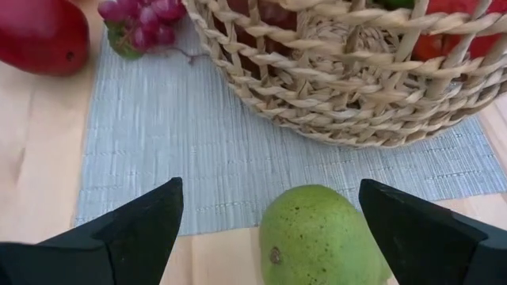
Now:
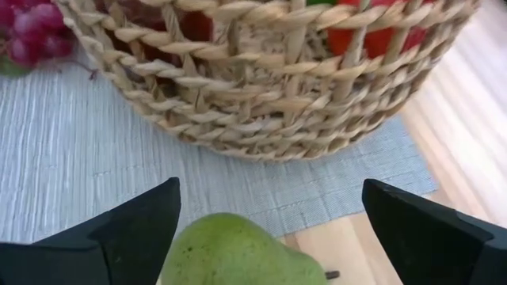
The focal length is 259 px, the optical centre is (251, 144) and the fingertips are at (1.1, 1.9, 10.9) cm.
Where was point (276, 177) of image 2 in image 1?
[349, 162]
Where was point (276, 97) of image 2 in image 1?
[374, 90]
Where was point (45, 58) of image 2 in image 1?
[155, 45]
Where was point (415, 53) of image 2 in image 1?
out of view
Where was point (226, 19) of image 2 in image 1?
[353, 23]
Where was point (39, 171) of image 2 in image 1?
[152, 138]
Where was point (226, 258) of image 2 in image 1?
[331, 217]
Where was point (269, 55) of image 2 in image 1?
[379, 54]
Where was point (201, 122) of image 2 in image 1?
[299, 107]
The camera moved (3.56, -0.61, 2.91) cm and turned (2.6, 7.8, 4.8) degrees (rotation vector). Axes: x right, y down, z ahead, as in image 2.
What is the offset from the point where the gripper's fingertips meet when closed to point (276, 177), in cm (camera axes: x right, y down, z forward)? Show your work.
In image 1: (349, 162)
Lens distortion: small
With the camera's turn undone = (349, 162) rotated by (-2.6, -7.8, -4.8) degrees = (312, 166)
Shift in x = 312 - 276 = 36 px
Pixels from centre = 312 - 251 = 61 px
Depth = (focal length * move right - pixels from centre * move ahead) / shift = (259 * 3.56 - 61 * 2.91) / 36 = (922.04 - 177.51) / 36 = 744.53 / 36 = 20.7 cm
Right of the camera = (x - centre x) * depth / focal length = (276 - 251) * 20.7 / 259 = 2.0 cm
Down from the camera = (y - centre y) * depth / focal length = (177 - 144) * 20.7 / 259 = 2.6 cm
Offset = (right, down, depth) - fingertips = (2.0, 2.6, 20.7) - (1.1, 1.9, 10.9) = (0.9, 0.7, 9.8) cm
Would the fingertips close on that exact spot? no
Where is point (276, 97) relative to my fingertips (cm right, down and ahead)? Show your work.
In image 1: (374, 90)
Lens distortion: small
With the camera's turn undone = (374, 90) rotated by (-2.6, -7.8, -4.8) degrees = (328, 97)
Shift in x = 328 - 276 = 52 px
Pixels from centre = 328 - 251 = 77 px
Depth = (focal length * move right - pixels from centre * move ahead) / shift = (259 * 3.56 - 77 * 2.91) / 52 = (922.04 - 224.07) / 52 = 697.97 / 52 = 13.4 cm
Right of the camera = (x - centre x) * depth / focal length = (276 - 251) * 13.4 / 259 = 1.3 cm
Down from the camera = (y - centre y) * depth / focal length = (97 - 144) * 13.4 / 259 = -2.4 cm
Offset = (right, down, depth) - fingertips = (1.3, -2.4, 13.4) - (1.1, 1.9, 10.9) = (0.2, -4.3, 2.5) cm
Would the fingertips close on that exact spot? no
